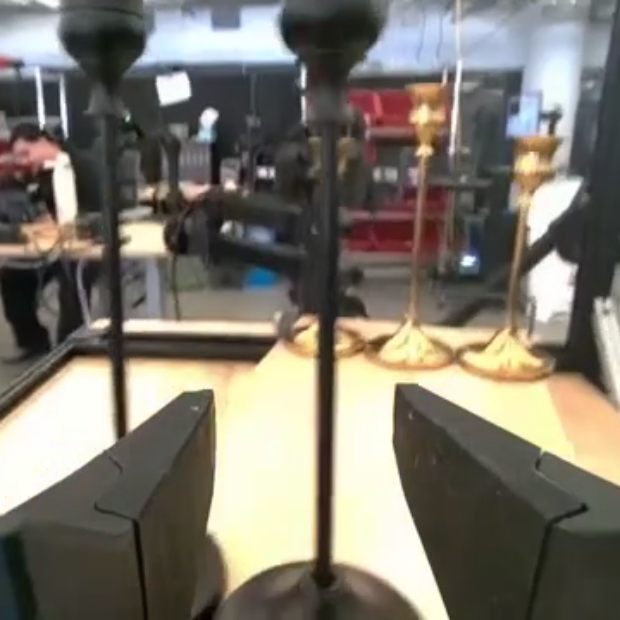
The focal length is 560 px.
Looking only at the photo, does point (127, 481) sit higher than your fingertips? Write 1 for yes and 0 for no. 0
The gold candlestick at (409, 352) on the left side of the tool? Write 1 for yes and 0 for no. 0
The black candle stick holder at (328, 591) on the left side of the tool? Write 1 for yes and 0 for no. 0
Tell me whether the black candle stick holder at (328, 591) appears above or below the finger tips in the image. below
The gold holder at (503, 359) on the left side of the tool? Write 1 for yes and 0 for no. 0
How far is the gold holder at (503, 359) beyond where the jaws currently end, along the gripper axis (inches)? 10.7 in
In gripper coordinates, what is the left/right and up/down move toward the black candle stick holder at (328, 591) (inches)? right: 0.4 in; down: 3.1 in
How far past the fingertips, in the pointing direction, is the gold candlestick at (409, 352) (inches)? 11.6 in
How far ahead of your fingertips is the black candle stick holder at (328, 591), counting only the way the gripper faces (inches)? 1.2 in
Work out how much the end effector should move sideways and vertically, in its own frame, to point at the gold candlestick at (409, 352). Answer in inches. right: 4.1 in; down: 4.6 in
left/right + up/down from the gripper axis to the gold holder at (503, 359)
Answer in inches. right: 6.6 in; down: 4.4 in
